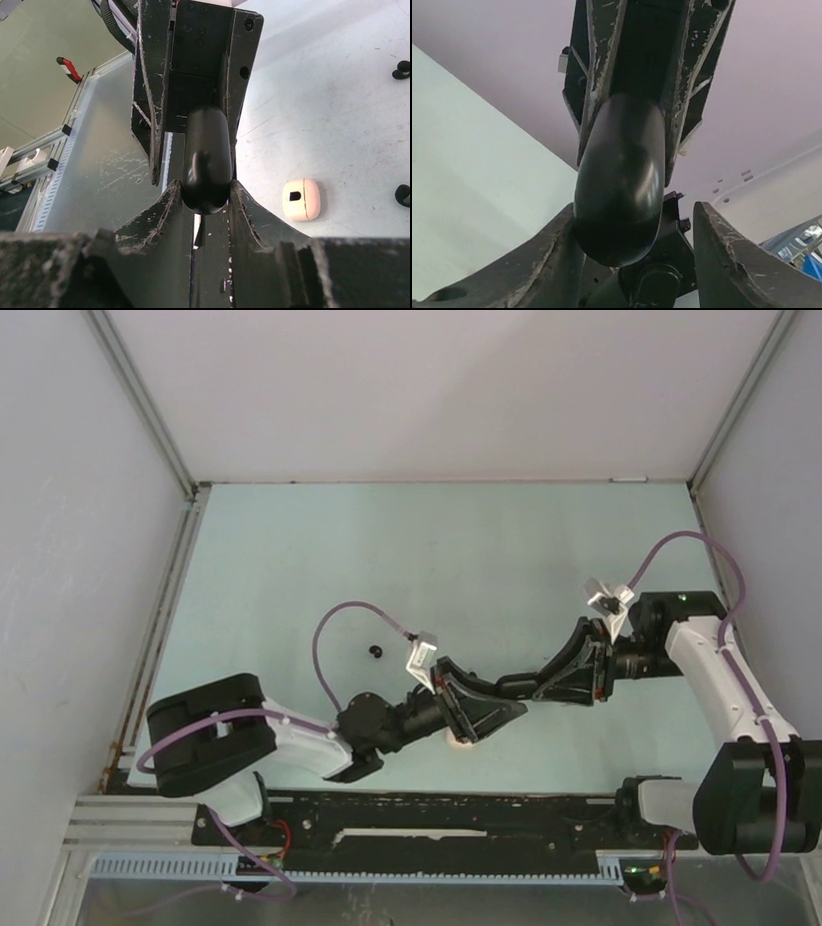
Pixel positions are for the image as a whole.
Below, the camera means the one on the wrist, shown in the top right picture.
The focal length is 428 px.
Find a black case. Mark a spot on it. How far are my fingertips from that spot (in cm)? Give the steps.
Where the fingertips would meet: at (640, 210), depth ≈ 14.9 cm
Black case: at (620, 179), depth ≈ 11.7 cm
Forward = object depth - fingertip depth = 11.7 - 14.9 = -3.2 cm
Right of the fingertips ≈ -0.5 cm
Down from the fingertips ≈ -1.2 cm
Total distance = sqrt(forward^2 + right^2 + down^2) = sqrt((-3.2)^2 + (-0.5)^2 + (-1.2)^2) = 3.5 cm
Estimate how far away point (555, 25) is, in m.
0.61
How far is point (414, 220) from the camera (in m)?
0.37
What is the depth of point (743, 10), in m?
0.59
